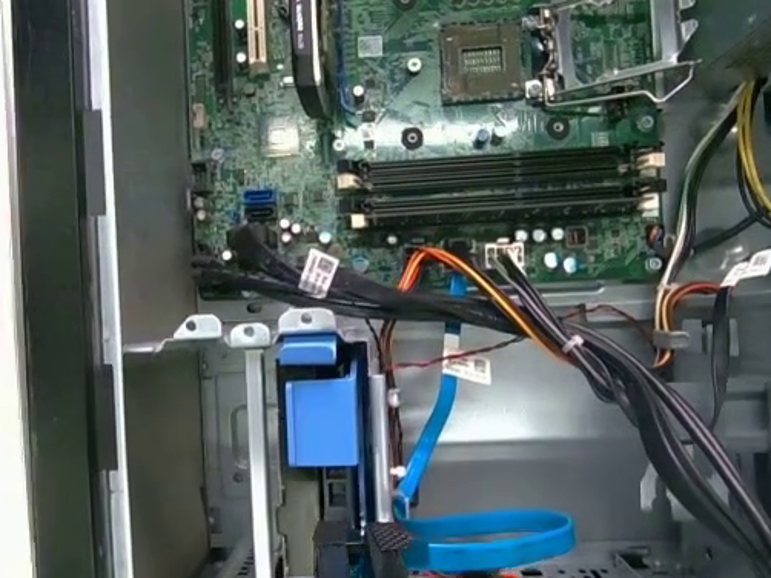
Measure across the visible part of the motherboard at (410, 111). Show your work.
Actual span ≈ 24.5 cm
Opposite edges: (189, 111), (656, 111)
Span in pixels = 656 - 189 = 467 px
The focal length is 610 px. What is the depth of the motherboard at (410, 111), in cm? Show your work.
Depth = focal length × actual span / span in pixels = 610 × 24.5 / 467 = 32.0 cm
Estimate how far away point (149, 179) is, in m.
0.254
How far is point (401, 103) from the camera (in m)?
0.325
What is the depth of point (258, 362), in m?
0.191
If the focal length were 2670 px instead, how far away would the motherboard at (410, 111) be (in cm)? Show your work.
Depth = focal length × actual span / span in pixels = 2670 × 24.5 / 467 = 140.1 cm
